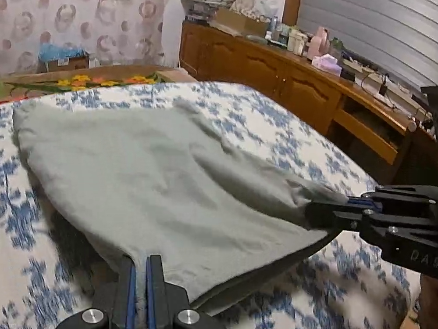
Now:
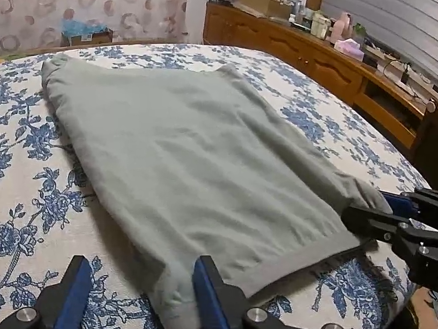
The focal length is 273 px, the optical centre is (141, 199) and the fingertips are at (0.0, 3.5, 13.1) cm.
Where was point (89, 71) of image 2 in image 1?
[55, 117]
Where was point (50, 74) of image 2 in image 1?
[20, 123]
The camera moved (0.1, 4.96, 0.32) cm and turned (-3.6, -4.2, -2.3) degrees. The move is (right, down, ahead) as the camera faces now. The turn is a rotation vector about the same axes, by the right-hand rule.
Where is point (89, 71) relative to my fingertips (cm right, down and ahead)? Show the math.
Same point in image 1: (55, 117)
Lens distortion: too large to triangulate
Estimated depth ≈ 27.8 cm
Right of the camera ≈ -5.8 cm
Down from the camera ≈ -14.4 cm
Offset = (right, down, depth) − fingertips = (-5.8, -14.4, 27.8) − (0.0, 3.5, 13.1) = (-5.8, -17.9, 14.7) cm
Between the fingers? no
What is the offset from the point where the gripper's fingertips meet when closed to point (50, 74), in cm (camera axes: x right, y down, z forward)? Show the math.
Same point in image 1: (20, 123)
Lens distortion: too large to triangulate
Estimated depth ≈ 26.6 cm
Right of the camera ≈ -10.0 cm
Down from the camera ≈ -13.7 cm
Offset = (right, down, depth) − fingertips = (-10.0, -13.7, 26.6) − (0.0, 3.5, 13.1) = (-10.0, -17.2, 13.5) cm
Between the fingers? no
